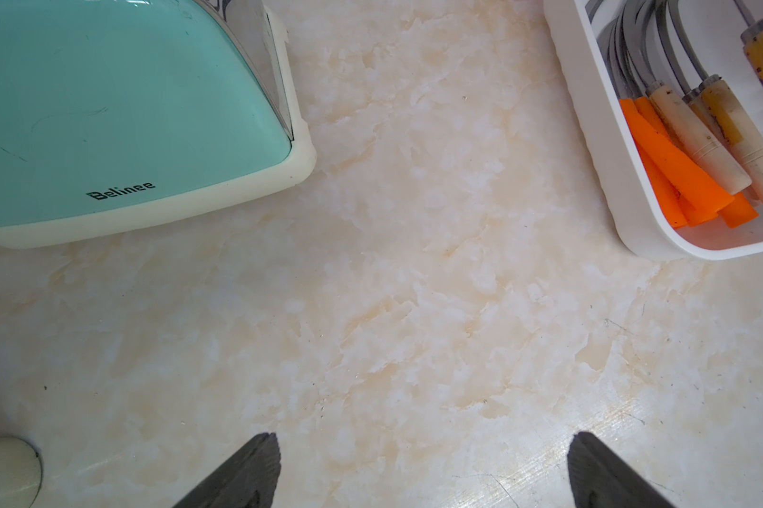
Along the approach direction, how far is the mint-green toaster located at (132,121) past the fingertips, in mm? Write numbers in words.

One hundred forty-nine millimetres.

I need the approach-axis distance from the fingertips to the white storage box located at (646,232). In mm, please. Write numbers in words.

Two hundred six millimetres.

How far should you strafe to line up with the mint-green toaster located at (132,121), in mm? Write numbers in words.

One hundred seventy-four millimetres to the left.

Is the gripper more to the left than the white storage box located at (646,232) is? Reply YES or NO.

YES.

